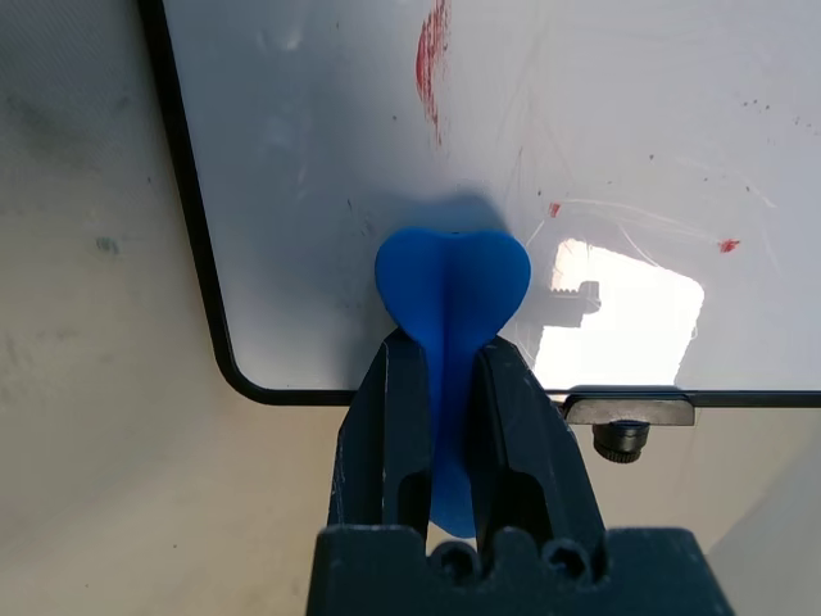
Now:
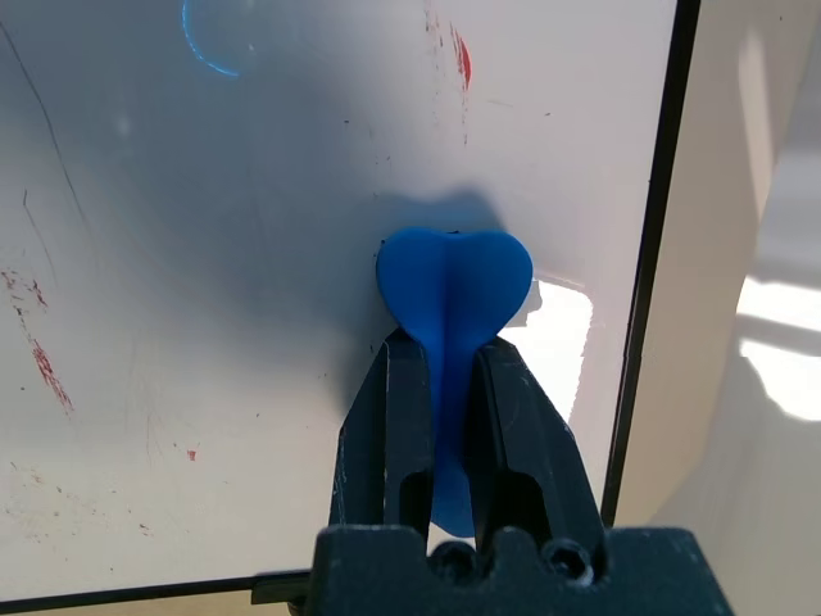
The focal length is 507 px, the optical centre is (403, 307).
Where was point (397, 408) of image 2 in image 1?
on the gripper
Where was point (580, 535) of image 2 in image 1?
on the gripper
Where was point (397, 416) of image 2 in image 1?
on the gripper
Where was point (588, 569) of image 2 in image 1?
on the gripper
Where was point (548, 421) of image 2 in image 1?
on the gripper
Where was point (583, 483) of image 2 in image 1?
on the gripper
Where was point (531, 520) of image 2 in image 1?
on the gripper
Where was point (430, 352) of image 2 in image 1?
on the gripper
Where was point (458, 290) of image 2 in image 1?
moved
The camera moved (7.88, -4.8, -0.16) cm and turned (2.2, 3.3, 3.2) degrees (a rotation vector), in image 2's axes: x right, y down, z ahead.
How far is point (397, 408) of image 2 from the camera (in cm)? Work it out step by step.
In image 1: it moves with the camera, so can't triangulate
Depth ≈ 8.8 cm
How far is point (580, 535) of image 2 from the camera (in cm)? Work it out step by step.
In image 1: it moves with the camera, so can't triangulate
Depth ≈ 7.1 cm
